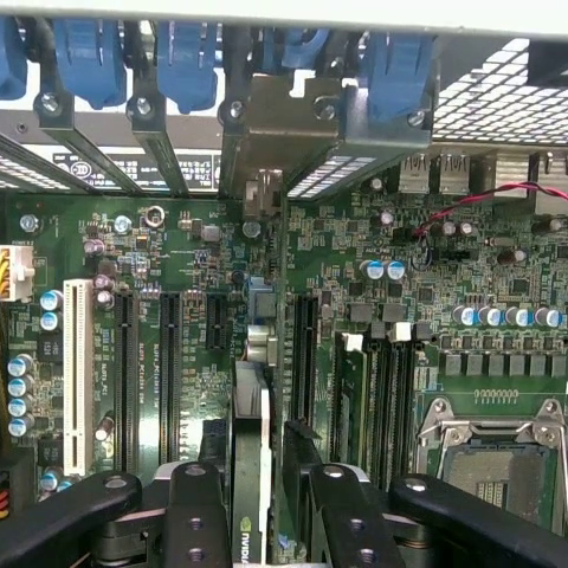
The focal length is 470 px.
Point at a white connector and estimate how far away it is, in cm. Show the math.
Pixel: (13, 260)
Opposite edges: (9, 245), (9, 301)
Size in the image = 301 − 245 = 56 px
Actual size ≈ 2.2 cm
Depth = focal length × actual size ÷ size in the image = 470 × 2.2 ÷ 56 = 18.5 cm
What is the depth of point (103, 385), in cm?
21.3
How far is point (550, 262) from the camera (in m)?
0.220
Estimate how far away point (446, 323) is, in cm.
22.0
